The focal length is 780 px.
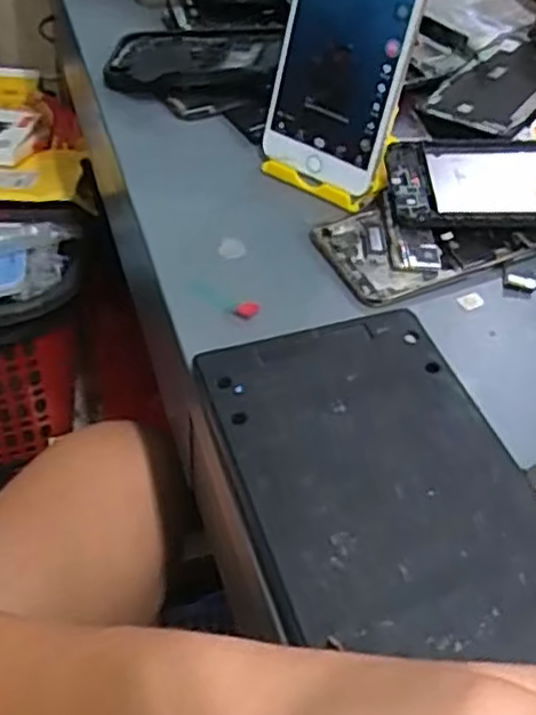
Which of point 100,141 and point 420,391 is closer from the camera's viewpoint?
point 420,391

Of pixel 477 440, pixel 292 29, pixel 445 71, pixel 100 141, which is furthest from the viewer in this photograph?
pixel 100 141

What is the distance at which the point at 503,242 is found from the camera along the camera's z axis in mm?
429

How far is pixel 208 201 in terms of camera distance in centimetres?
45.0

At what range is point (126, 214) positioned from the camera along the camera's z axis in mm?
930

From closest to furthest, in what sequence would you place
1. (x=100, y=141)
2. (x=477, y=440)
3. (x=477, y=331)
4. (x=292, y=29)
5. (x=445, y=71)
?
(x=477, y=440) → (x=477, y=331) → (x=292, y=29) → (x=445, y=71) → (x=100, y=141)

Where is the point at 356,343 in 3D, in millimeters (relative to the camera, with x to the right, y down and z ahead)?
(41, -7, 360)

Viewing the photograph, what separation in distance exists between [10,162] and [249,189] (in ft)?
2.160

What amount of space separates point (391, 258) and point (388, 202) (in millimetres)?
41

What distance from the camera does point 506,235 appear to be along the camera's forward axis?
16.91 inches

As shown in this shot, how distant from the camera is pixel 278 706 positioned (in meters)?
0.199

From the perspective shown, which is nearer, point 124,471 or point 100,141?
point 124,471

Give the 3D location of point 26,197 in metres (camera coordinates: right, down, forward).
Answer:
(-0.284, -0.191, 0.936)

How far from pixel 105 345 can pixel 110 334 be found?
0.070 ft

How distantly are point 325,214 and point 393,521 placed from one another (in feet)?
0.674

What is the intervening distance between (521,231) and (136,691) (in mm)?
315

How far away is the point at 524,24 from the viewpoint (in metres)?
0.558

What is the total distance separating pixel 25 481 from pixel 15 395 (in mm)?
493

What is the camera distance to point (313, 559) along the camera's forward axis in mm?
284

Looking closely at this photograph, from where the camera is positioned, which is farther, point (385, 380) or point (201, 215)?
point (201, 215)

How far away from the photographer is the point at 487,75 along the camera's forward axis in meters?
0.521

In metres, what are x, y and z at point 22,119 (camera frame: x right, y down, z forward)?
(-0.329, -0.321, 1.055)

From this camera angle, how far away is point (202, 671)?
0.221 m
